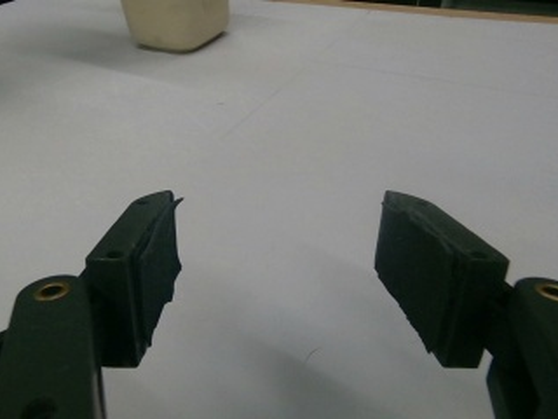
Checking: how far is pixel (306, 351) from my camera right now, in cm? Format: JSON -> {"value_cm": 13.3}
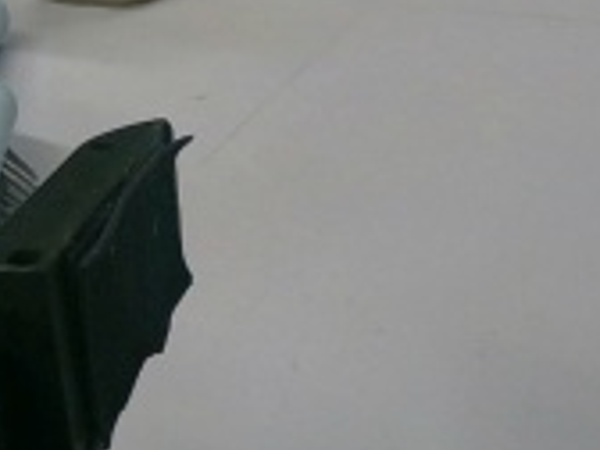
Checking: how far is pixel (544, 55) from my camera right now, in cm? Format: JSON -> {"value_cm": 28.2}
